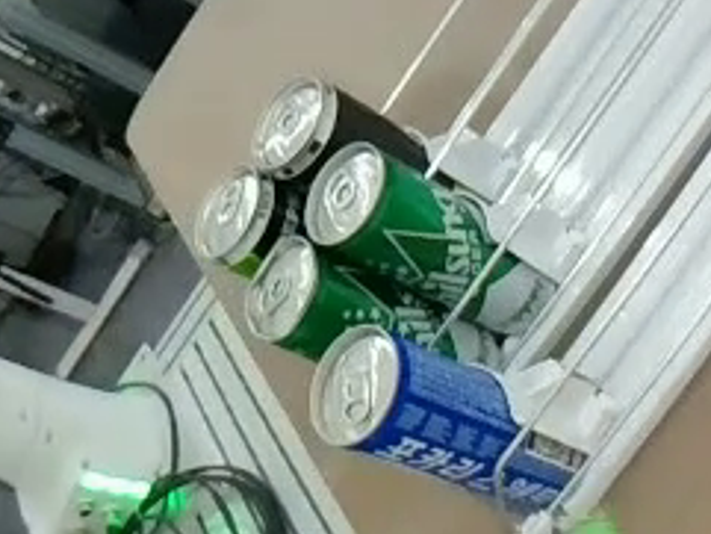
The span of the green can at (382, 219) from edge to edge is 0.050 meters.
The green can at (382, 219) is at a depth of 0.475 meters.
